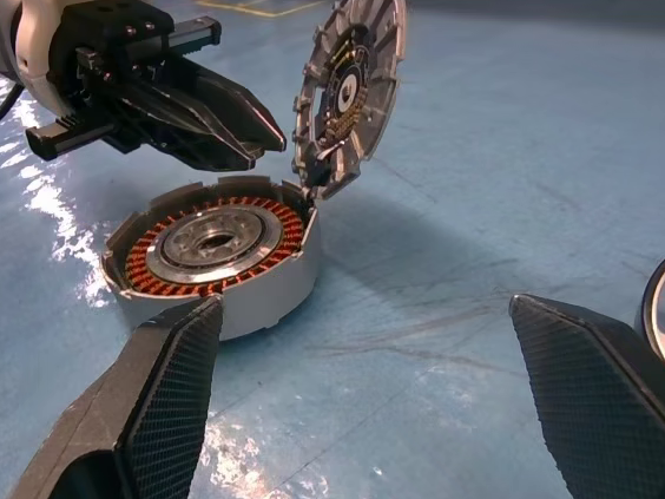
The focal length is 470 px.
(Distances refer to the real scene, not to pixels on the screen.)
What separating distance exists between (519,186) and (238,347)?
177mm

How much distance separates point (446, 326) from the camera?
0.618 ft

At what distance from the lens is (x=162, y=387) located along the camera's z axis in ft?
0.224

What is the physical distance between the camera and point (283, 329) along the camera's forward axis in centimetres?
19.8

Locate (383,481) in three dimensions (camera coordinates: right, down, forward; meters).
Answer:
(0.016, 0.072, 0.142)

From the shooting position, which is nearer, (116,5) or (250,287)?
(250,287)

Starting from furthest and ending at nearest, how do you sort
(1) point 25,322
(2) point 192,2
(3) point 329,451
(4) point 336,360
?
(2) point 192,2, (1) point 25,322, (4) point 336,360, (3) point 329,451

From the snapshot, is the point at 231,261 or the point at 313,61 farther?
the point at 313,61

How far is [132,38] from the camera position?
0.200 m

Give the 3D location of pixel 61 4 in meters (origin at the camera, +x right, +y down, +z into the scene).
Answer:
(-0.117, -0.106, 0.196)

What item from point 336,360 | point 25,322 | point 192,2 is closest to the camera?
point 336,360

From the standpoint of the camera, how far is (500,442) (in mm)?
147

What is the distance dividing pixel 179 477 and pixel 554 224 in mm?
214

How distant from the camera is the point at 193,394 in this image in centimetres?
8.1

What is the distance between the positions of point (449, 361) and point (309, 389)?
0.053 m

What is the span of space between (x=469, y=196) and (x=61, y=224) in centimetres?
25.2

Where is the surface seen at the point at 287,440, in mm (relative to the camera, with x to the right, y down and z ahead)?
(-15, 65, 156)

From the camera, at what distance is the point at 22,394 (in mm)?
183

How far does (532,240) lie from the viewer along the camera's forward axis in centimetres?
22.5

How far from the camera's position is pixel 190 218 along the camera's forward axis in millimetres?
219

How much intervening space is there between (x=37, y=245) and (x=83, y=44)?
135mm

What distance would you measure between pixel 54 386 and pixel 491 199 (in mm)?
229
